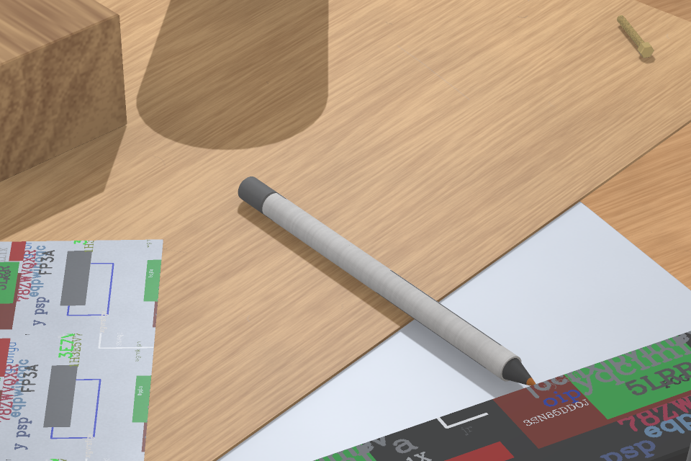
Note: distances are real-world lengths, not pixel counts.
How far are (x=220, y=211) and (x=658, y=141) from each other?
0.499 ft

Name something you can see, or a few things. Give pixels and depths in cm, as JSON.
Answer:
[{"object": "pen", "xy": [385, 282], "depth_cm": 82.9}]

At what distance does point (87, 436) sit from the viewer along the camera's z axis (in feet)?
2.559

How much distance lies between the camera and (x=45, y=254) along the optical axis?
85.6cm

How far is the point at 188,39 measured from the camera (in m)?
0.967

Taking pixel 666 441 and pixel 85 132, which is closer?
pixel 666 441

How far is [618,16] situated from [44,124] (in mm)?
218

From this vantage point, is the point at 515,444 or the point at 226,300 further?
the point at 226,300

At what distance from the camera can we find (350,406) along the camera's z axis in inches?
31.17

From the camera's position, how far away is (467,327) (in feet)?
2.649

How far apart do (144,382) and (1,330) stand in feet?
0.173

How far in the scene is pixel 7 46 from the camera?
87.8 centimetres

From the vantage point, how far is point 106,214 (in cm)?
87.5

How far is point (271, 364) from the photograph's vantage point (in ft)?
2.650

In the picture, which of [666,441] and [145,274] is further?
[145,274]

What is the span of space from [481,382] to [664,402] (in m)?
0.088

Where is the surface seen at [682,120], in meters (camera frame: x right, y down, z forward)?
(0.115, -0.038, 0.918)

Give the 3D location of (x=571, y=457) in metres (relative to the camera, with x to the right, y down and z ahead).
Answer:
(0.060, 0.060, 0.707)
